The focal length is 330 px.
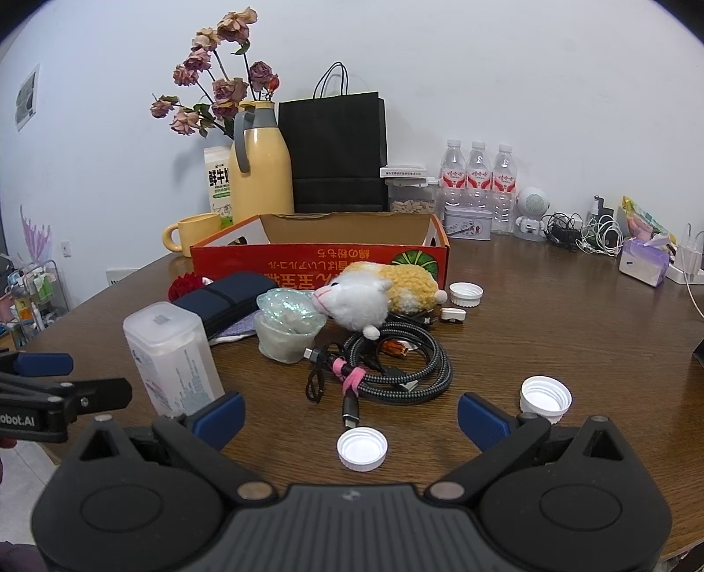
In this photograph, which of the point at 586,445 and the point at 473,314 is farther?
the point at 473,314

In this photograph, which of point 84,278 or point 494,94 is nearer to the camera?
point 494,94

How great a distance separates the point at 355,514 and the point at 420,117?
33.09 inches

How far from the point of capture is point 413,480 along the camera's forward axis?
0.562ft

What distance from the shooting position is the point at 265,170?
592mm

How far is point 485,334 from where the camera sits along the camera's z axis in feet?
1.028

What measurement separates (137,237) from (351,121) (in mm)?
926

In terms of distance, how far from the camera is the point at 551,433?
0.079 m

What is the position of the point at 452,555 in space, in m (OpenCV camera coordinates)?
(0.015, 0.037, 0.039)

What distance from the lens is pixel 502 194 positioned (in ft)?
2.217

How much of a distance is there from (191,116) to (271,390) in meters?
0.700

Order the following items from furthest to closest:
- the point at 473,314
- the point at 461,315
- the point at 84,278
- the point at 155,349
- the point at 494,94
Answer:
the point at 84,278, the point at 494,94, the point at 473,314, the point at 461,315, the point at 155,349

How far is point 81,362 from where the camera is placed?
27.6 centimetres

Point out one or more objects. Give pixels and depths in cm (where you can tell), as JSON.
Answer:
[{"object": "coiled cable", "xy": [397, 365]}, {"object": "white cap", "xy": [361, 448], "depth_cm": 18.7}, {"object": "plush toy", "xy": [375, 294], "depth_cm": 26.1}]

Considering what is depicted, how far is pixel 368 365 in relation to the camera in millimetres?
268

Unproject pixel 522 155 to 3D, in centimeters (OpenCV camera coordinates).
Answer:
(42.2, -40.3, 66.5)

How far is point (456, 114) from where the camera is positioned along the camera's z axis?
0.660 meters

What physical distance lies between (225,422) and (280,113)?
77.3 cm
